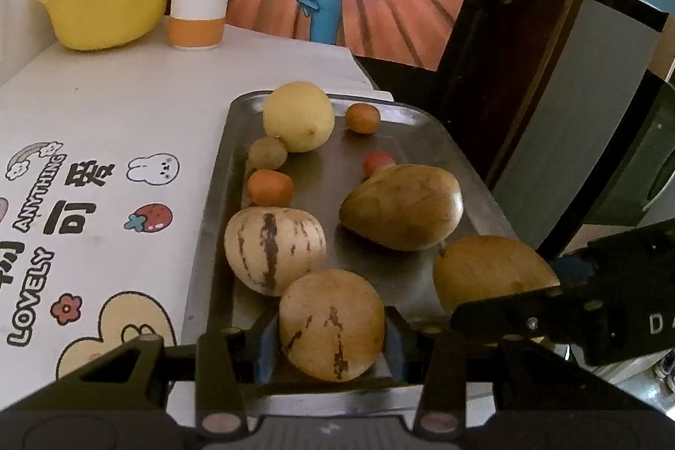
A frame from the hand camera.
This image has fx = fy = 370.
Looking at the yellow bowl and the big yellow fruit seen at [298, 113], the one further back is the yellow bowl.
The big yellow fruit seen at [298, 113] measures 5.5 cm across.
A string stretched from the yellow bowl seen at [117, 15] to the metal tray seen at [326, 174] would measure 34.4 cm.
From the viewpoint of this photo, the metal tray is 27.9 cm away.
